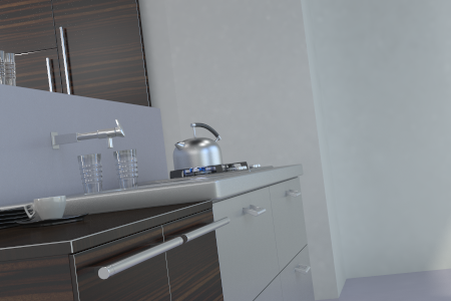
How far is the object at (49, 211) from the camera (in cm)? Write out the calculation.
Opposite edges: (16, 223), (81, 215)
True size ~ 16.2 cm
Apparent size = sqrt((81 - 16)**2 + (223 - 215)**2) = 65 px
Focal length ~ 890 px
Depth = focal length * true size / apparent size = 890 * 16.2 / 65 = 221.8 cm
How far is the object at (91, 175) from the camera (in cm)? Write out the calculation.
Opposite edges: (89, 154), (93, 193)
True size ~ 12.0 cm
Apparent size = sqrt((93 - 89)**2 + (193 - 154)**2) = 39 px
Depth = focal length * true size / apparent size = 890 * 12.0 / 39 = 273.8 cm
